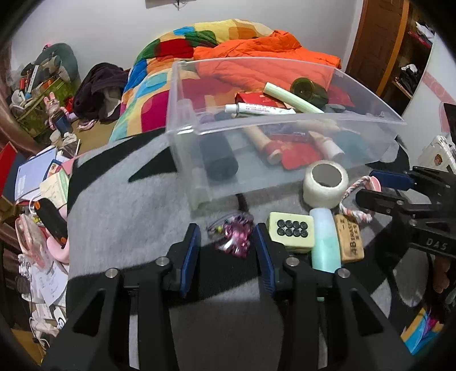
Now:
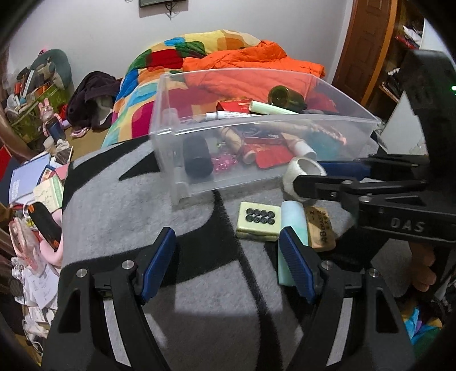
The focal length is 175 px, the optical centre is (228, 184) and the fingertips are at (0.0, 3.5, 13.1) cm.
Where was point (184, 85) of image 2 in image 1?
[195, 75]
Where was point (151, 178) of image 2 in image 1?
[165, 179]
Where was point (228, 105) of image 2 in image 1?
[248, 96]
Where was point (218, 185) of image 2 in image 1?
[241, 188]
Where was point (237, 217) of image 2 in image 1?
[268, 230]
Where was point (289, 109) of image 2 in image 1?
[313, 103]
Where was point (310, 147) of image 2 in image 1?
[339, 147]
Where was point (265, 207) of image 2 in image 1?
[297, 217]
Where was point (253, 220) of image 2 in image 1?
[285, 233]
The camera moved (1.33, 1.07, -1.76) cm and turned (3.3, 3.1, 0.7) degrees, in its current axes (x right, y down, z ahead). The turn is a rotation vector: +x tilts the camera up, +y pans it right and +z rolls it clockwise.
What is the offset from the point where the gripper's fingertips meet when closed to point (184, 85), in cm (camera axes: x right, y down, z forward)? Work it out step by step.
Match in image 1: (195, 75)
Lens distortion: too large to triangulate
Depth by eye ~ 21.1 cm
Right of the camera ~ -6.1 cm
Down from the camera ~ -13.7 cm
From the fingertips = (right, down, depth) - fingertips = (-6.1, -13.7, 21.1) - (0.0, 3.5, 13.1) = (-6.1, -17.2, 8.0) cm
Would the fingertips close on that exact spot? no
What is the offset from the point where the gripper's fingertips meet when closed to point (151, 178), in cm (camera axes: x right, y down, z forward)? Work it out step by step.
Match in image 1: (165, 179)
Lens distortion: small
With the camera's turn undone = (165, 179) rotated by (-3.3, -3.1, -0.7) degrees = (154, 190)
Parallax in y = 190 - 178 = 12 px
Pixels from centre = 190 - 184 = 6 px
Depth = (focal length * move down - pixels from centre * move ahead) / parallax = (175 * 1.07 - 6 * (-1.76)) / 12 = (187.25 - (-10.56)) / 12 = 197.81 / 12 = 16.5 cm
Right of the camera ~ -7.8 cm
Down from the camera ~ -0.6 cm
From the fingertips = (right, down, depth) - fingertips = (-7.8, -0.6, 16.5) - (0.0, 3.5, 13.1) = (-7.8, -4.1, 3.4) cm
Would the fingertips close on that exact spot? no
